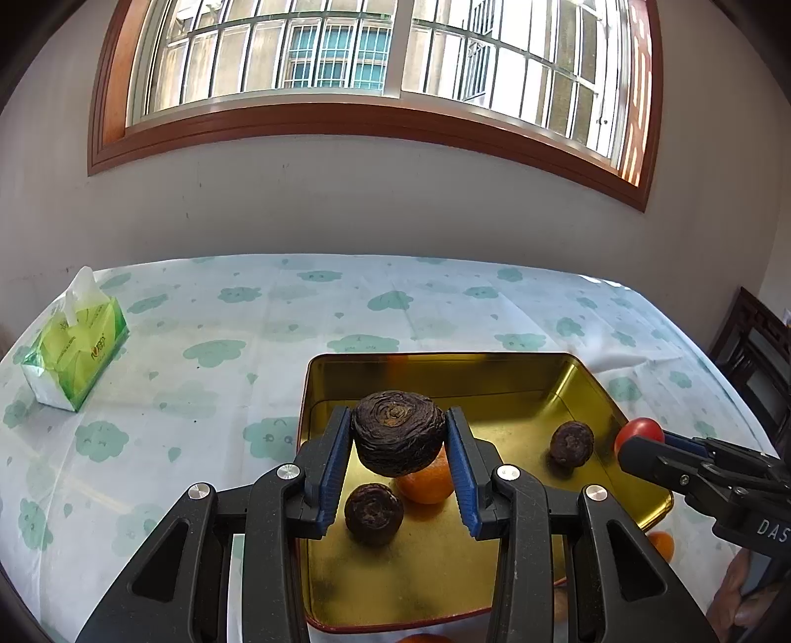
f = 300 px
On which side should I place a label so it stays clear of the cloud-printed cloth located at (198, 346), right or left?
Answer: right
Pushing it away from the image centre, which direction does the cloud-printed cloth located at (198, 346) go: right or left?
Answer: left
